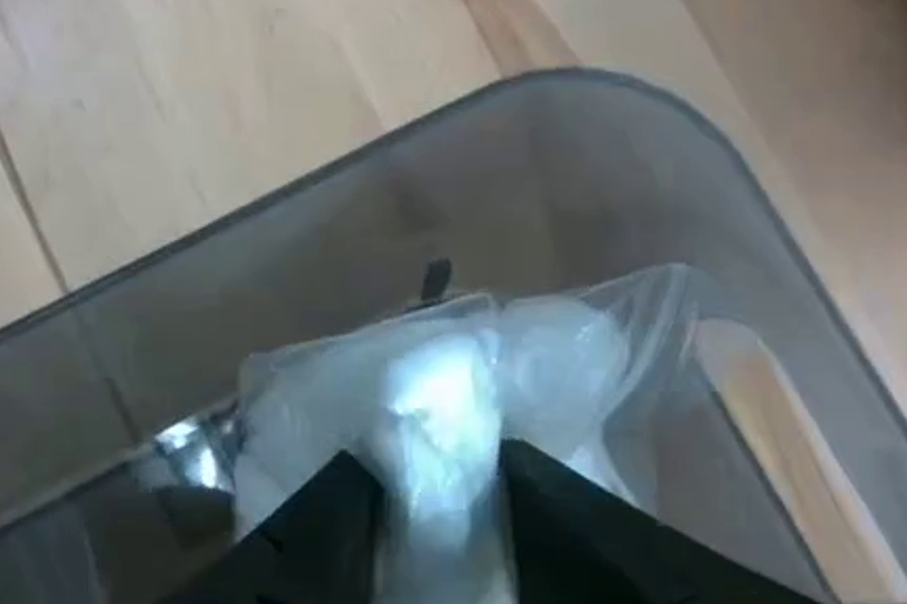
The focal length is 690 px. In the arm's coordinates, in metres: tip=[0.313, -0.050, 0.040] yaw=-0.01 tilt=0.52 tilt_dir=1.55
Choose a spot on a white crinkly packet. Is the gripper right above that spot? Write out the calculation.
White crinkly packet: at (438, 398)
Where the gripper would land: (449, 479)
Offset right in the image: about -0.003 m
Offset up in the image: about 0.011 m
Image right, in the arm's axes = (cos(yaw), sin(yaw)) = (cos(-0.01), sin(-0.01)) = (1.000, -0.010)
Image up, in the arm's axes = (-sin(yaw), cos(yaw)) = (0.010, 1.000)
Move = offset right * image right + offset up * image up = -0.003 * (1.000, -0.010) + 0.011 * (0.010, 1.000) = (-0.003, 0.011) m
Goal = tip + move = (0.313, -0.050) + (-0.003, 0.011) = (0.310, -0.039) m
Distance to move = sqrt((-0.003)^2 + 0.011^2) = 0.011 m
Lined up (within 0.02 m)? 0.011 < 0.02, so yes
